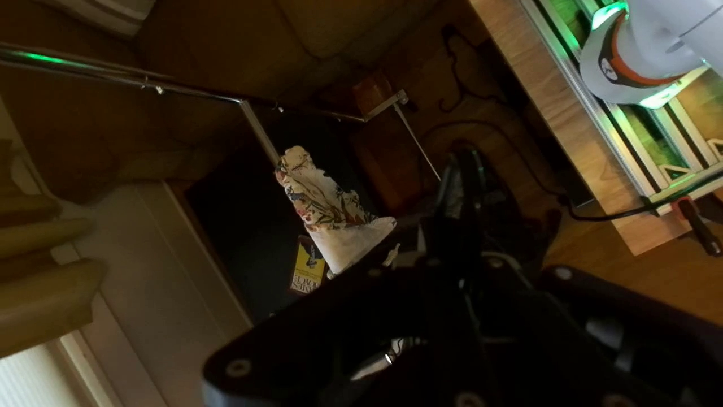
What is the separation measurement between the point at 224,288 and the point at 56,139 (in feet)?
3.14

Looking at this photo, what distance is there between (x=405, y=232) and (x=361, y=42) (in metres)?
0.65

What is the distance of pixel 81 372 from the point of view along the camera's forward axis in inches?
45.27

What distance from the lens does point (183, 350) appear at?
1.51 meters

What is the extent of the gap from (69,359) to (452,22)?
5.252 feet

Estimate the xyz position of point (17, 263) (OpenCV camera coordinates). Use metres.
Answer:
(-0.850, 0.143, 1.018)

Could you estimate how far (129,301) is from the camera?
56.25 inches

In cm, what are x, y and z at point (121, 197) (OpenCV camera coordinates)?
(-95.2, -2.9, 162.7)

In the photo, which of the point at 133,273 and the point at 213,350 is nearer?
the point at 133,273

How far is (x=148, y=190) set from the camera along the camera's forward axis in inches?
69.65

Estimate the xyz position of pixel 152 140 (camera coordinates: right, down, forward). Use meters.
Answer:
(-0.660, -0.201, 1.290)

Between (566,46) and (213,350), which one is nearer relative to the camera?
(566,46)

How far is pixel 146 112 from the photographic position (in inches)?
51.41

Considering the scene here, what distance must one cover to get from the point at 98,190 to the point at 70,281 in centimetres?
31.1

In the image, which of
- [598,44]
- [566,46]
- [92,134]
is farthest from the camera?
[92,134]

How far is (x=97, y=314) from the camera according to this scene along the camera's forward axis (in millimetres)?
1282

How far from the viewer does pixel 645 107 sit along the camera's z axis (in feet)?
2.27

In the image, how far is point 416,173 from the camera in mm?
1608

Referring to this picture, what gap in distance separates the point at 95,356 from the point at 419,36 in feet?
4.88

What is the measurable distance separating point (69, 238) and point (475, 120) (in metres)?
1.32

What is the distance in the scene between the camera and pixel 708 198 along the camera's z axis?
2.265 feet

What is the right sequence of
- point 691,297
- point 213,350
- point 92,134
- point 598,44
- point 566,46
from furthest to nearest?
point 213,350, point 691,297, point 92,134, point 566,46, point 598,44

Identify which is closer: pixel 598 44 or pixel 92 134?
pixel 598 44
